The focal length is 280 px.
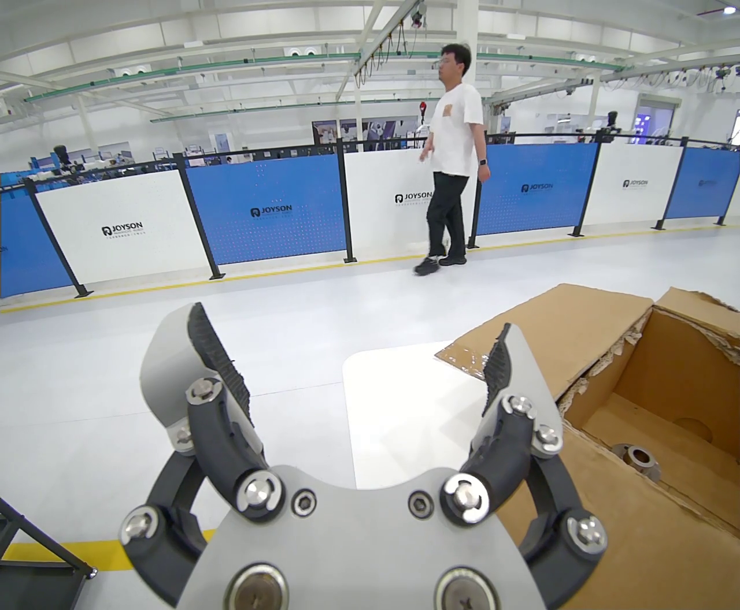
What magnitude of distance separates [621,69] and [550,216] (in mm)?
4894

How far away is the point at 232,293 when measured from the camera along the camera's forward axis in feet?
7.940

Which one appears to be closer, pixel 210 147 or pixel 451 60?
pixel 451 60

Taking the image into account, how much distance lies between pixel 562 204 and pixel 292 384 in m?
3.505

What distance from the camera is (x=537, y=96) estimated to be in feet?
18.665

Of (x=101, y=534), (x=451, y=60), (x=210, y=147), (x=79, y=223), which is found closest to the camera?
(x=101, y=534)

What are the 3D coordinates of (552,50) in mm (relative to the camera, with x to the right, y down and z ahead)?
(3567, -4808, 4614)

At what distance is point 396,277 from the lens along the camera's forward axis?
2503 millimetres

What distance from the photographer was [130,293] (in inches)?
101.81

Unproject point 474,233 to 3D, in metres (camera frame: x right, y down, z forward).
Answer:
(1.268, -0.854, 3.023)

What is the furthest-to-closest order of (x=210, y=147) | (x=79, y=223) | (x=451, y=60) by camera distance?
1. (x=210, y=147)
2. (x=79, y=223)
3. (x=451, y=60)

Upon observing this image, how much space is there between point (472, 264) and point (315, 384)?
197.7 centimetres

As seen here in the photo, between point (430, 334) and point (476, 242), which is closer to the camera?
point (430, 334)

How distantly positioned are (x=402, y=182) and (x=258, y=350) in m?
2.086

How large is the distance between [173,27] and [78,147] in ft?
9.629

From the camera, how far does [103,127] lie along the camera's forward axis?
4784mm

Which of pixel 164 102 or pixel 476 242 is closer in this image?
pixel 476 242

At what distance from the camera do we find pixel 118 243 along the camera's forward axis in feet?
8.335

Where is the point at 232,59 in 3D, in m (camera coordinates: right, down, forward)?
(-2.201, -4.347, 4.489)

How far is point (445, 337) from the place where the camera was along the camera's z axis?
1.699 metres

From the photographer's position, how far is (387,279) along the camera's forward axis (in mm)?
2472

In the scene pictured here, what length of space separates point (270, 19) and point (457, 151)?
4643 mm

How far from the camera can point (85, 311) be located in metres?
2.344
